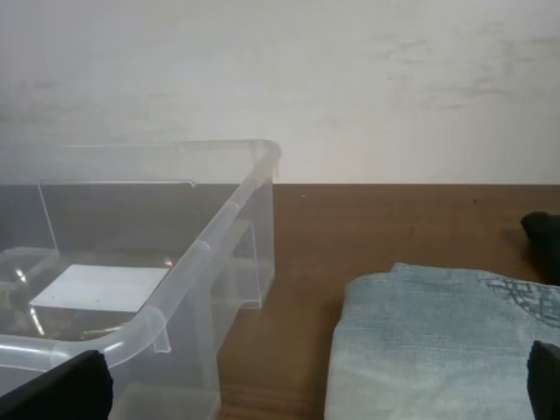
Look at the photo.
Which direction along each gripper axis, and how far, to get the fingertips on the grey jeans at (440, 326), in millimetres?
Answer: Right: 92 millimetres / down: 106 millimetres / forward: 149 millimetres.
